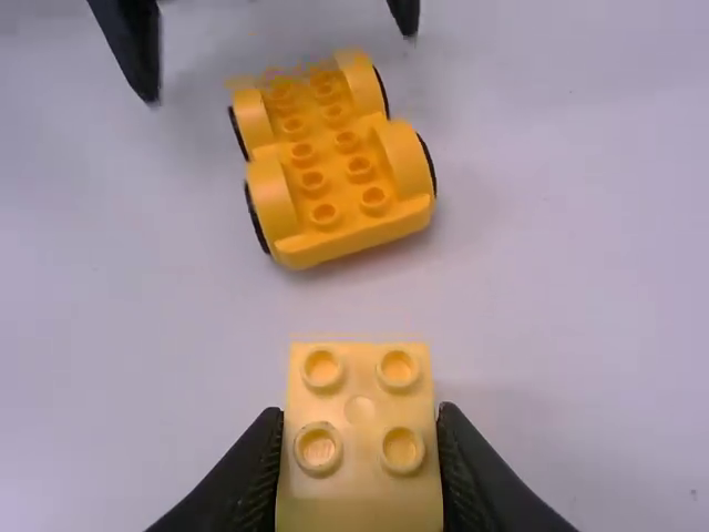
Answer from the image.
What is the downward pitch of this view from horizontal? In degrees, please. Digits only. 53
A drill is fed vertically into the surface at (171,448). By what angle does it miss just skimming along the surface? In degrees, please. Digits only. 90
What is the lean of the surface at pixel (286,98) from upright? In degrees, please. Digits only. 86
